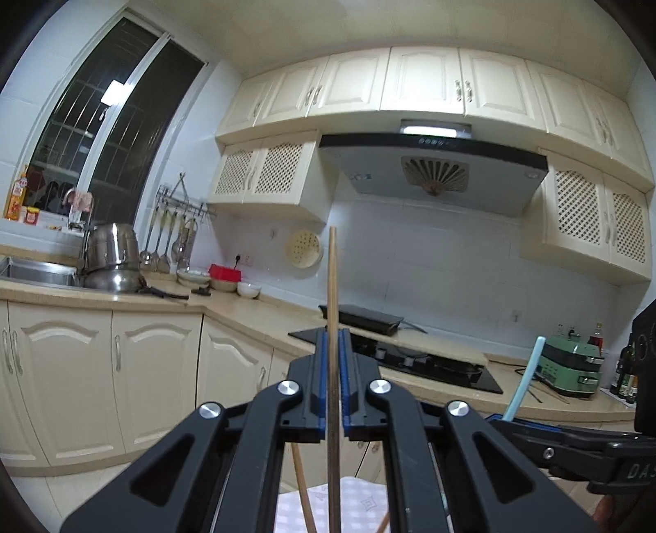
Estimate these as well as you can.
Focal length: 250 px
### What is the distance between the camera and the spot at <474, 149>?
68.0 cm from the camera.

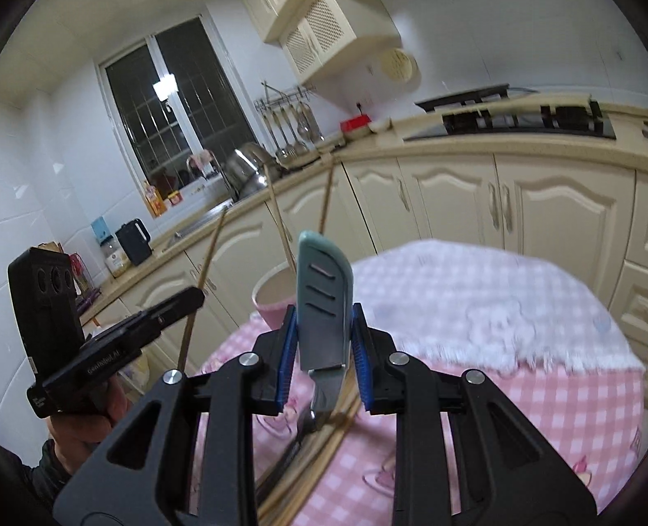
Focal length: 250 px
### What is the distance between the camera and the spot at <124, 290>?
90.4 cm from the camera.

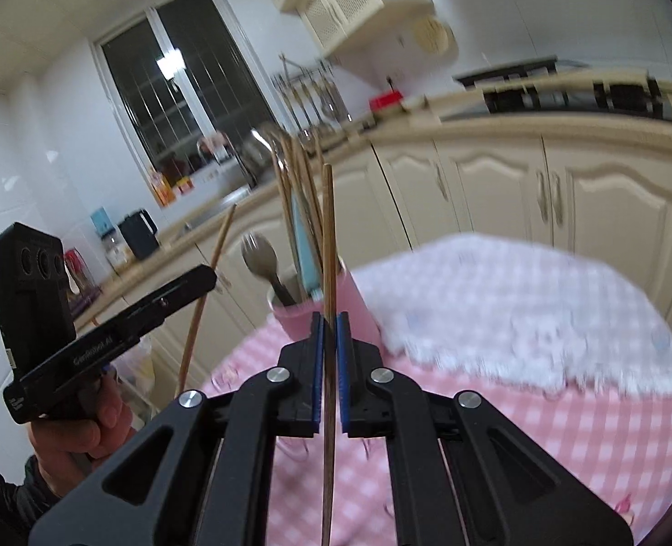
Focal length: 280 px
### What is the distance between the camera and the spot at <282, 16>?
120.3 cm from the camera.

